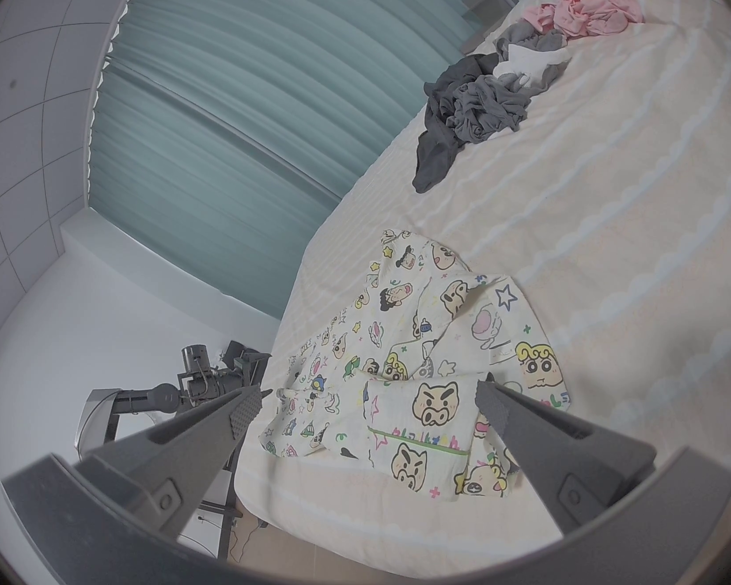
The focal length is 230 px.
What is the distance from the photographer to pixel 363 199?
0.933 metres

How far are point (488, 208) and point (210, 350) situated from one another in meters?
2.531

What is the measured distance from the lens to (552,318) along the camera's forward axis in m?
0.166

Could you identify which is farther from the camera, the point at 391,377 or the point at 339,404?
the point at 339,404

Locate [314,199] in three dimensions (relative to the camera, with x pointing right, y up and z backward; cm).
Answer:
(-38.9, 69.6, -162.0)

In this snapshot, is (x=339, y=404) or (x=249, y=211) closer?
(x=339, y=404)

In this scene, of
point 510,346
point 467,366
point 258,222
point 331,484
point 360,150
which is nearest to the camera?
point 510,346

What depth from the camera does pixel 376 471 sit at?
0.772 ft

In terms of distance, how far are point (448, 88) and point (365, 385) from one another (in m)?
0.643

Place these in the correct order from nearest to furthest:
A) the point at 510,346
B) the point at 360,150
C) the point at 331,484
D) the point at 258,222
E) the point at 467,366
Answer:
the point at 510,346 < the point at 467,366 < the point at 331,484 < the point at 360,150 < the point at 258,222

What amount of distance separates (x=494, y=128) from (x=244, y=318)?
257.0cm

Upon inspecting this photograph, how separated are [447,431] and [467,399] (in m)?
0.030

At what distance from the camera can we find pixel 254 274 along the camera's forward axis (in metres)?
2.115

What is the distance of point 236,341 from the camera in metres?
2.142

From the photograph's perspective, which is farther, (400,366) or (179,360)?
(179,360)

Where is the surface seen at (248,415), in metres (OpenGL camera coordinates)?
(-0.049, -0.052, -0.083)

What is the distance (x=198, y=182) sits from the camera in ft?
4.753

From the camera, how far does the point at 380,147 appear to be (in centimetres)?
135.4

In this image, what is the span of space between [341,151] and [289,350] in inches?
51.81

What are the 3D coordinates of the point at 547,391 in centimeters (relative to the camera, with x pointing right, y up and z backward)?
(14.2, -8.0, -14.3)

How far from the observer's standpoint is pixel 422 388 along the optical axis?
0.685ft

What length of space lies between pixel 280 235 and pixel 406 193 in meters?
1.536

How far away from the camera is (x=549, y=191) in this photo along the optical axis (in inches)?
8.26
